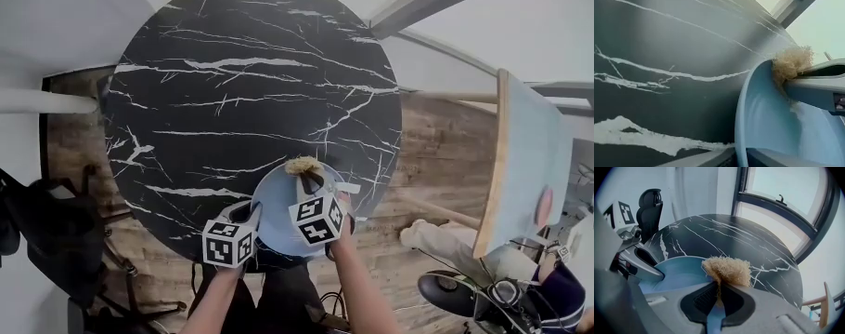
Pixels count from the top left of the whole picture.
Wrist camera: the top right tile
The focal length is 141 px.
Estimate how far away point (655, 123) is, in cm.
8.9
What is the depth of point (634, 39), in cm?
11.2
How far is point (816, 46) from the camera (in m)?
1.29
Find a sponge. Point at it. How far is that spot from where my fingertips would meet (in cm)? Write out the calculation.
Where the fingertips would meet: at (749, 145), depth ≈ 11.0 cm
Sponge: at (794, 61), depth ≈ 19.1 cm
Ahead = object depth - fingertip depth = 19.1 - 11.0 = 8.1 cm
Right of the fingertips ≈ 6.9 cm
Down from the fingertips ≈ -8.1 cm
Total distance = sqrt(ahead^2 + right^2 + down^2) = sqrt(8.1^2 + 6.9^2 + (-8.1)^2) = 13.4 cm
